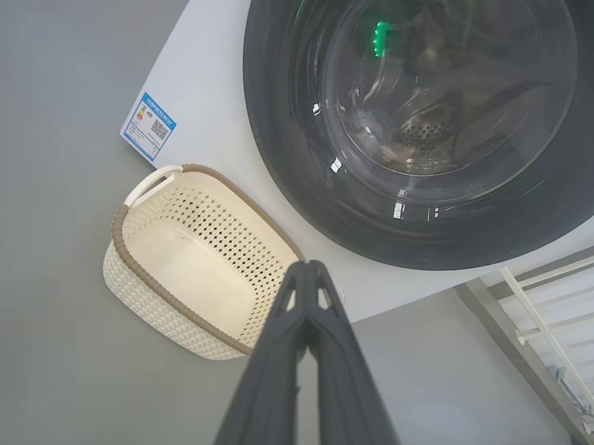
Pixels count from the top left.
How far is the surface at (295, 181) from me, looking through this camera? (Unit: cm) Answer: It's roughly 43.7 cm from the lens.
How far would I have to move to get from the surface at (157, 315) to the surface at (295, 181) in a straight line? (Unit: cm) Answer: It comes to 25.1 cm.
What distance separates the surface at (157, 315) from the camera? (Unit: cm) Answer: Close to 39.1 cm.
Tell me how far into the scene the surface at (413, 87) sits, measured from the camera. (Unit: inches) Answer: It's 15.3 in away.
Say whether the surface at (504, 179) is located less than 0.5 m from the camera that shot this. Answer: Yes
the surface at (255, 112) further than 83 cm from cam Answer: No
